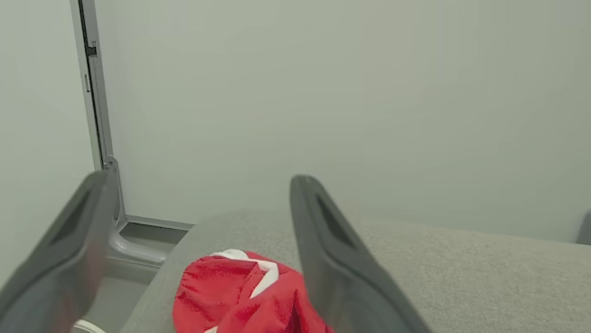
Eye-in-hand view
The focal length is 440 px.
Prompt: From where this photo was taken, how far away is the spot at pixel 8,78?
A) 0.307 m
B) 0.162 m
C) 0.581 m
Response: C)

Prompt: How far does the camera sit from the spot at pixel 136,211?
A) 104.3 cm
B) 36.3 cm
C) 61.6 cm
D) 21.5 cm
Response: A)

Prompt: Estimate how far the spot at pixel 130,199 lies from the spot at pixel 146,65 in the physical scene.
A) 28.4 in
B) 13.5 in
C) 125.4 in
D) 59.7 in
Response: B)

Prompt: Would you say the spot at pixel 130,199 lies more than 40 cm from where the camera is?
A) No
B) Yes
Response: B)

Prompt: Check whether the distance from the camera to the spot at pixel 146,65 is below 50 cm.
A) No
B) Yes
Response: A)

